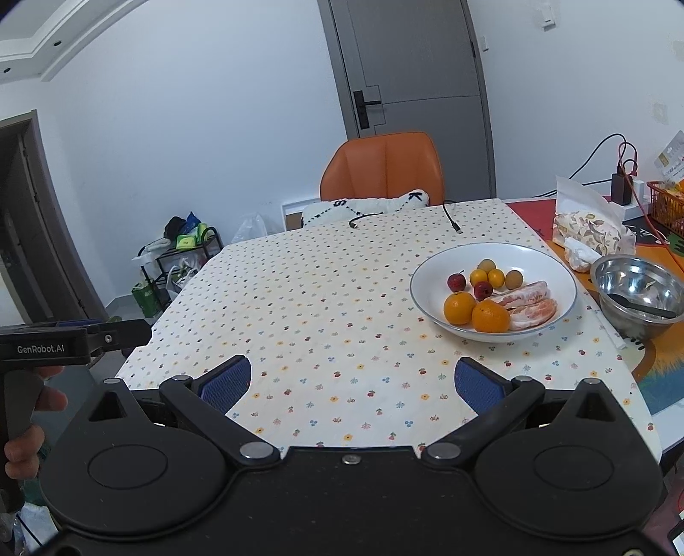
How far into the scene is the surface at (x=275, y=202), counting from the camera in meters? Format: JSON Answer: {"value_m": 1.99}
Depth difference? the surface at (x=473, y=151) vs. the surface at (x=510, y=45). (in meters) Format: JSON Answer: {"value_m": 0.70}
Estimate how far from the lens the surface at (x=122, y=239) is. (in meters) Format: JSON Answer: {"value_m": 2.12}
